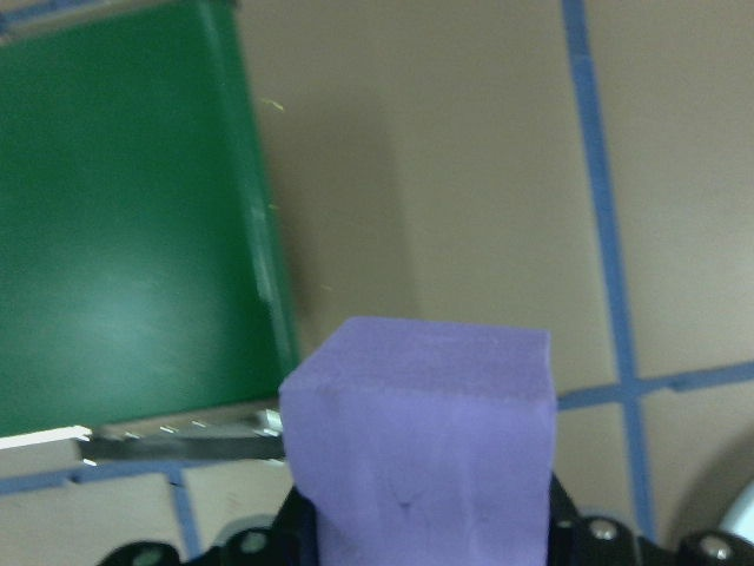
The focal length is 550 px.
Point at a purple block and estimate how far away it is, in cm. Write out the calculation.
Pixel: (423, 443)
Edges: (284, 441), (554, 441)
Apparent size = 554 - 284 = 270 px
True size ≈ 6.0 cm
Depth = focal length * true size / apparent size = 550 * 6.0 / 270 = 12.2 cm
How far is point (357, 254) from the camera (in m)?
0.273
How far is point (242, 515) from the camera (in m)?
0.299
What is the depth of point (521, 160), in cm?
26.1
